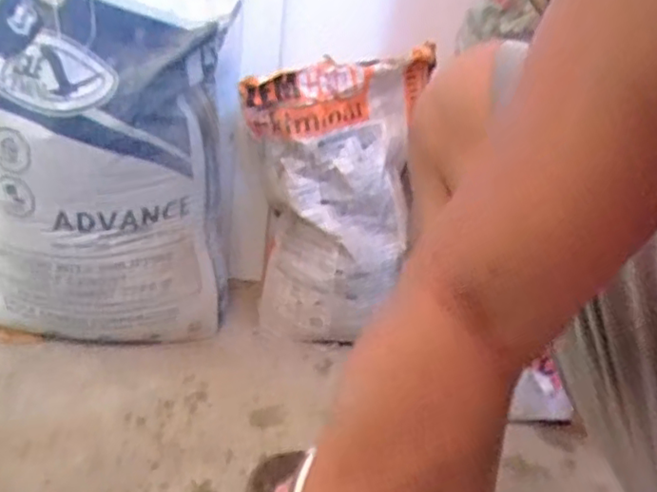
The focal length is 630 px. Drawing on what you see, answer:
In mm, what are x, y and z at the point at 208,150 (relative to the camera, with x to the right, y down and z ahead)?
(-166, -132, 870)

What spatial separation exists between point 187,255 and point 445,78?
507 mm

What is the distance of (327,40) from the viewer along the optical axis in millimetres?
1207

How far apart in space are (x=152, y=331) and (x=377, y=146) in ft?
1.38

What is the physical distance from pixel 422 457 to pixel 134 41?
63.4 cm

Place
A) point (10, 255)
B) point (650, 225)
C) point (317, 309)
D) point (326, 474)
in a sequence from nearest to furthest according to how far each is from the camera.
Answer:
point (650, 225) < point (326, 474) < point (10, 255) < point (317, 309)

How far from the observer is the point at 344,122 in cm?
82.3

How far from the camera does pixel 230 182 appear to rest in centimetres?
92.4

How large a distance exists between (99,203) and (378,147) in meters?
0.37

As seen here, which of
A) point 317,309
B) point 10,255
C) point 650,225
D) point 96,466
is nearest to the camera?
point 650,225

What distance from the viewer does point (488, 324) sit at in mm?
337

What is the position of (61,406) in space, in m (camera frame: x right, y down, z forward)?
(-0.339, 0.204, 0.787)

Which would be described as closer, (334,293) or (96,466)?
(96,466)

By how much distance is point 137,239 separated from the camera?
2.733 ft

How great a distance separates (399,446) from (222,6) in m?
1.14

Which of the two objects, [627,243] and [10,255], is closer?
[627,243]

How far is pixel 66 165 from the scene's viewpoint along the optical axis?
751mm

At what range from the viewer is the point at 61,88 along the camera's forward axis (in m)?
0.73

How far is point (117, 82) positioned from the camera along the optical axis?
28.99 inches

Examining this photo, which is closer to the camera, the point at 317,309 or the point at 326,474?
the point at 326,474

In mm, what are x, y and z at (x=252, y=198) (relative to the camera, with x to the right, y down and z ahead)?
(-117, -72, 970)

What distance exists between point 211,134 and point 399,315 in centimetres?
58.1

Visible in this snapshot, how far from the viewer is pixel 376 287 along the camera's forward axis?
0.90 metres
